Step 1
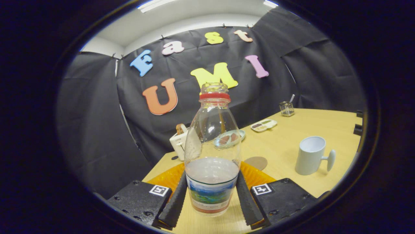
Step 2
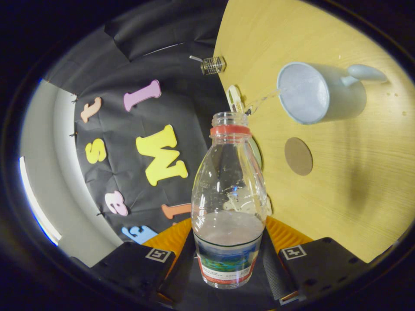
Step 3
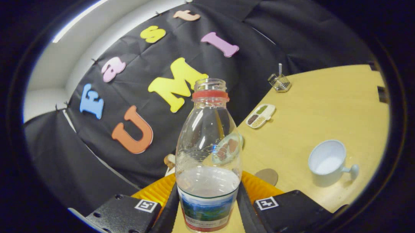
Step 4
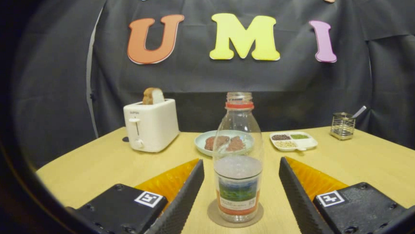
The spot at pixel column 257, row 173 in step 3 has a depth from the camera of 35 cm.
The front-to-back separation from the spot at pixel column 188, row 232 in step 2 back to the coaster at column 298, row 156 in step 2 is 21 cm.
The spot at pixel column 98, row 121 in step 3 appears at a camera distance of 72 cm.
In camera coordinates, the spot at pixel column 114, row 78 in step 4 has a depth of 72 cm.
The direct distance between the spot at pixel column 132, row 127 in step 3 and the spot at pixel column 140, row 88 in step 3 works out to 32 cm.
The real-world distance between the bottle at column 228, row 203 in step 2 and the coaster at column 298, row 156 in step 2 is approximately 31 cm.
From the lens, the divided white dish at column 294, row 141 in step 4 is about 48 cm away.
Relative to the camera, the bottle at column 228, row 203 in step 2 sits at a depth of 9 cm.
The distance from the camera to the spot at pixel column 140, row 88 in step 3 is 77 cm.
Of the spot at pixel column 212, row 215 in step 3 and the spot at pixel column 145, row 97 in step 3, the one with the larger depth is the spot at pixel column 145, row 97 in step 3.
